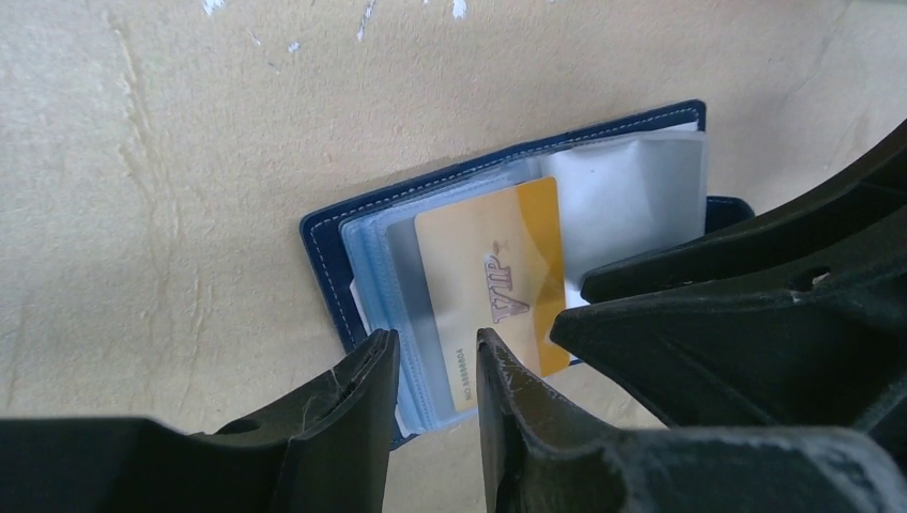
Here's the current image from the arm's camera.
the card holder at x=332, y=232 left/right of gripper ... Left.
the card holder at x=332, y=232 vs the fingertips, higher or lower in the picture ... Higher.
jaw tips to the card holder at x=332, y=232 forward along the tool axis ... 1.0 inches.
